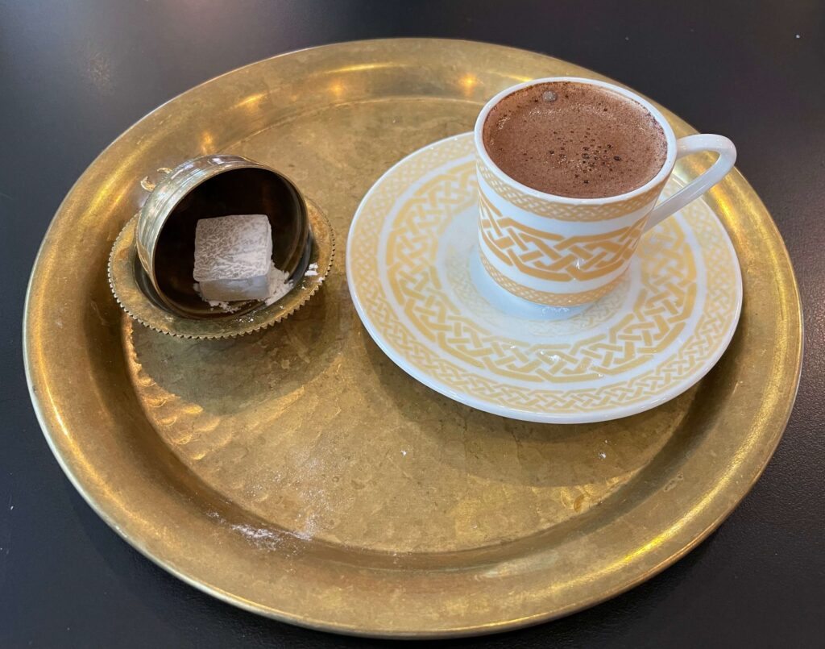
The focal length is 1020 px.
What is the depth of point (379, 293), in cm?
31.5
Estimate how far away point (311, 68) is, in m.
0.399
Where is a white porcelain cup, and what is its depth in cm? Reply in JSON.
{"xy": [576, 228], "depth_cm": 28.3}
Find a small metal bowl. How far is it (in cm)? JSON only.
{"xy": [172, 246], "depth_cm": 32.6}
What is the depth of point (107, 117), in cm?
42.1
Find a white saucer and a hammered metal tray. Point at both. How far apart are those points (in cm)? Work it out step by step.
White saucer: pixel (521, 334), depth ≈ 31.2 cm
Hammered metal tray: pixel (348, 421), depth ≈ 30.9 cm
Gap across the image ≈ 5.9 cm
Depth gap = 31.2 - 30.9 = 0.3 cm
Distance = √(gap across the image² + depth gap²) = √(5.9² + 0.3²) = 5.9 cm
